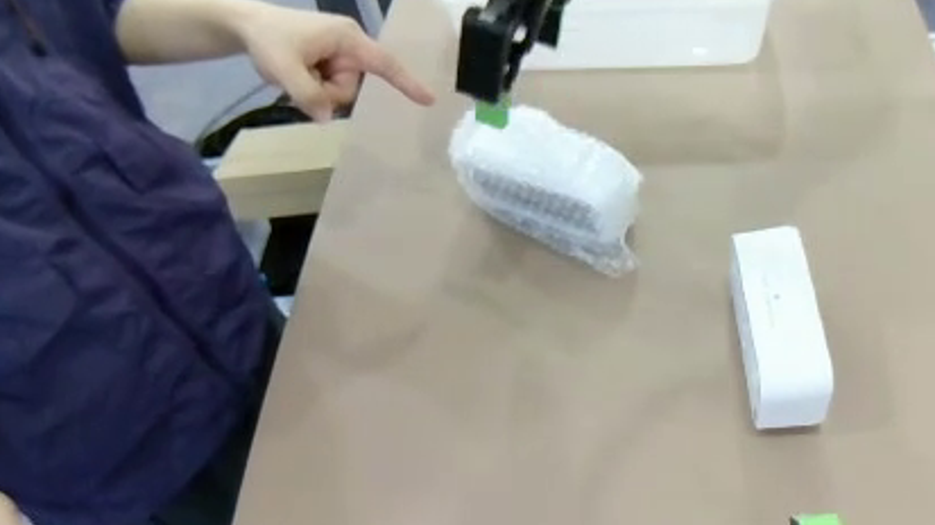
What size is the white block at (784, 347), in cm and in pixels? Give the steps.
Physical size ≈ 13.7 cm
Edges: (766, 232), (797, 426)
Apparent size = √((797 - 766)² + (426 - 232)²) = 196 px
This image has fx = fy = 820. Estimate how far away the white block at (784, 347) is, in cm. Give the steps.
Depth = focal length × physical size / apparent size = 820 × 13.7 / 196 = 57.3 cm
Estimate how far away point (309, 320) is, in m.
0.653
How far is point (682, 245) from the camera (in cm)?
65.5
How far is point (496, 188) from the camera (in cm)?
64.1
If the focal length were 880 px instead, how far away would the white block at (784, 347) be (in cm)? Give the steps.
Depth = focal length × physical size / apparent size = 880 × 13.7 / 196 = 61.5 cm
